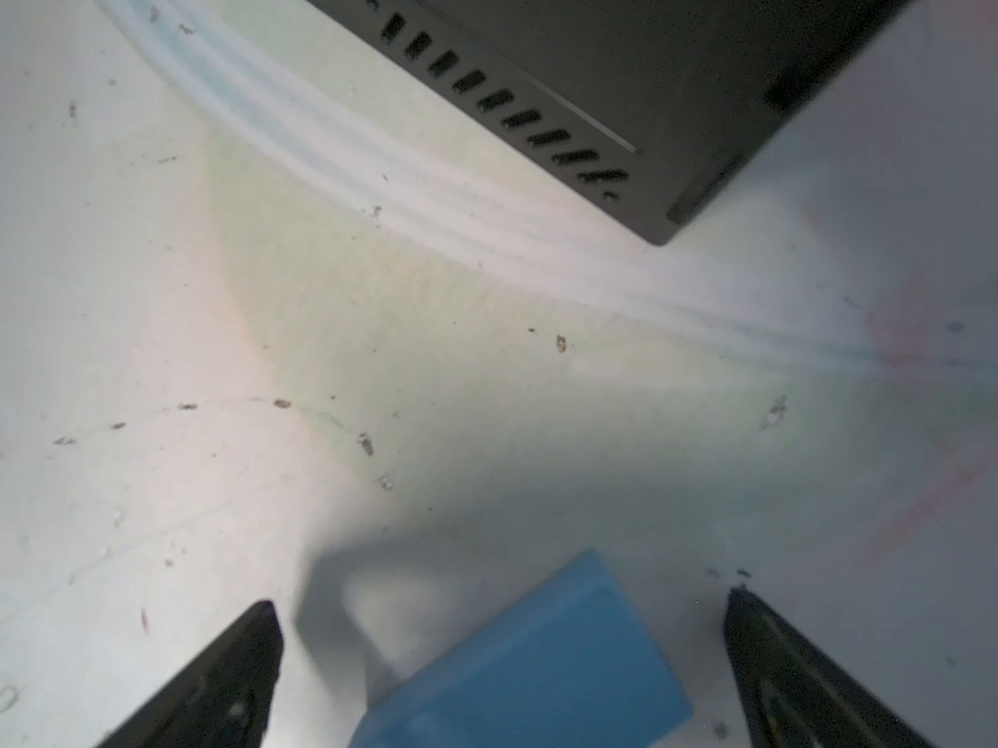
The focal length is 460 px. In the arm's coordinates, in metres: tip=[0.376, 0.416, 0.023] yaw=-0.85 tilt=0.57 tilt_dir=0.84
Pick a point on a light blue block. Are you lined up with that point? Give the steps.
Light blue block: at (560, 677)
Spot straight below the gripper: (508, 611)
Offset right in the image ≈ 0.010 m
Offset up in the image ≈ -0.009 m
Image right, in the arm's axes = (cos(yaw), sin(yaw)) = (cos(-0.85), sin(-0.85)) = (0.660, -0.751)
Image up, in the arm's axes = (-sin(yaw), cos(yaw)) = (0.751, 0.660)
Move = offset right × image right + offset up × image up = 0.010 × (0.660, -0.751) + (-0.009) × (0.751, 0.660) = (0.000, -0.013) m
Goal = tip + move = (0.376, 0.416) + (0.000, -0.013) = (0.376, 0.403) m
Distance to move = √(0.000² + (-0.013)²) = 0.013 m
Lined up (within 0.02 m)? 0.013 < 0.02, so yes
